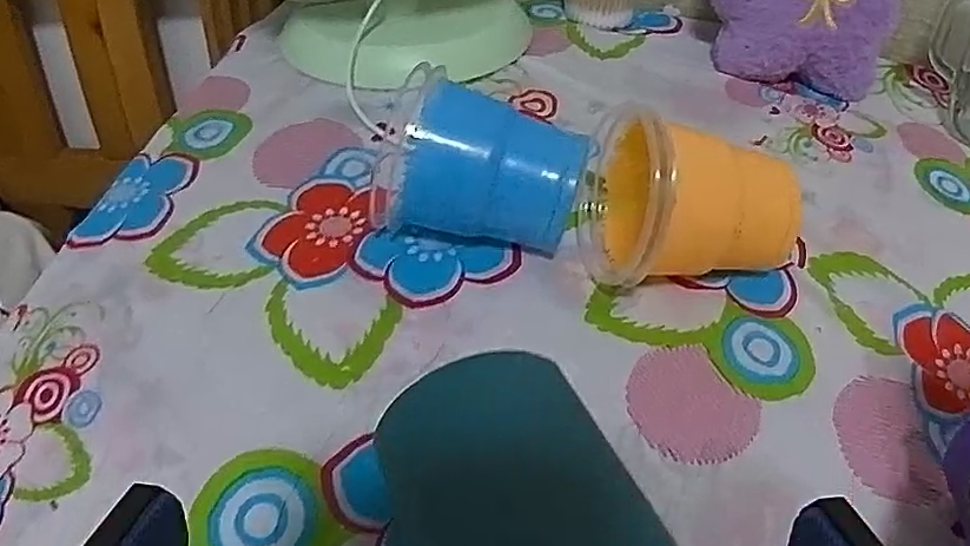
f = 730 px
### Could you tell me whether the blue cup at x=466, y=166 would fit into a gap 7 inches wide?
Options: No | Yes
Yes

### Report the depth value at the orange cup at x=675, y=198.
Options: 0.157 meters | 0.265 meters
0.265 meters

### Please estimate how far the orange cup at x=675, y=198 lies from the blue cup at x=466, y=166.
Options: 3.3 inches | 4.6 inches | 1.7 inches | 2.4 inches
3.3 inches

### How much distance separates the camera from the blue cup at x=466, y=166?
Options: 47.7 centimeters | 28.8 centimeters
28.8 centimeters

